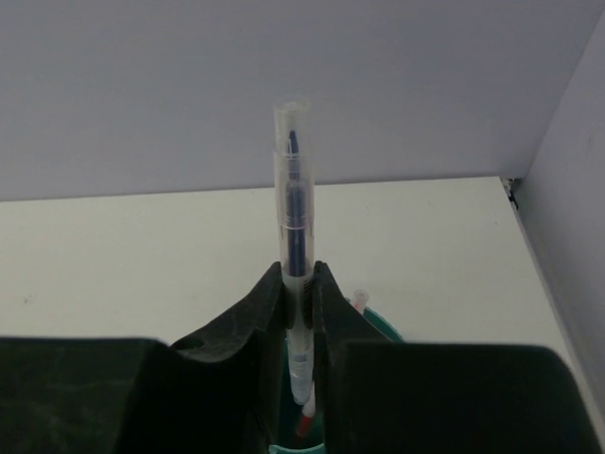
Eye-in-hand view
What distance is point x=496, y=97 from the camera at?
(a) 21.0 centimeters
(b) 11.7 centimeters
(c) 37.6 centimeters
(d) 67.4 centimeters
(c) 37.6 centimeters
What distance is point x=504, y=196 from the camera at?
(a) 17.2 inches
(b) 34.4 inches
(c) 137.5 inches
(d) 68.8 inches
(a) 17.2 inches
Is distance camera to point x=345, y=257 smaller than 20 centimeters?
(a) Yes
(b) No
(b) No
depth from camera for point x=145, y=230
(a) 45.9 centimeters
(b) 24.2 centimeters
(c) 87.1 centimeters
(a) 45.9 centimeters
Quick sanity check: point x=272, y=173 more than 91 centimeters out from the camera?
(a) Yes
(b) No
(b) No
